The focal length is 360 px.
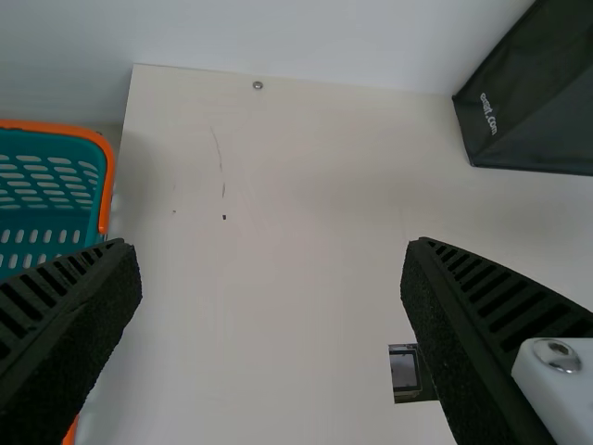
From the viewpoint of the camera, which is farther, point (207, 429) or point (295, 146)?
point (295, 146)

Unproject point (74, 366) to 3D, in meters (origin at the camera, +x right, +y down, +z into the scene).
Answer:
(-0.049, 0.033, 0.080)

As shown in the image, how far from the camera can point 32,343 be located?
0.072 meters

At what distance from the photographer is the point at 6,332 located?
7.3 centimetres

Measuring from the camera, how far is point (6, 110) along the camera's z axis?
0.538 m

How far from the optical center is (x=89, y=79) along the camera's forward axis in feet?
1.631

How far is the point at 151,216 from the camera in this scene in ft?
1.343

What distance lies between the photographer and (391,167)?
19.66 inches

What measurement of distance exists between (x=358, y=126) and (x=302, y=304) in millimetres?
265

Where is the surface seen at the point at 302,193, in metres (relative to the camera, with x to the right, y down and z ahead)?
(0.007, -0.030, 0.457)

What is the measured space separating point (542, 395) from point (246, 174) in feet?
1.358

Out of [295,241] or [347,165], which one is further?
[347,165]

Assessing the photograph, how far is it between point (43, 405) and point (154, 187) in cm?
37.9

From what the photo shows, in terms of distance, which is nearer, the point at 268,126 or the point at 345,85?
the point at 268,126

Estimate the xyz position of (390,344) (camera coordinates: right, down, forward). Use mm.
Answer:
(106, 144, 407)

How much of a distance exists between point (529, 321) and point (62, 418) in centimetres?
10.0

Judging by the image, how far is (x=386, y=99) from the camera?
545 mm

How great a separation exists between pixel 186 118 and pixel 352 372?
365mm

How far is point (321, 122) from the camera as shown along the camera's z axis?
1.654 feet

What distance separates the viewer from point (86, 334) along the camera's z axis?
84 mm

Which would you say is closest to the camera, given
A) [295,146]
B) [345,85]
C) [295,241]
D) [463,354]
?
[463,354]

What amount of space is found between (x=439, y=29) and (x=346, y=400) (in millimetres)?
458

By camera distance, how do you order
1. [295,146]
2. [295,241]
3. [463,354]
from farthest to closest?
[295,146]
[295,241]
[463,354]
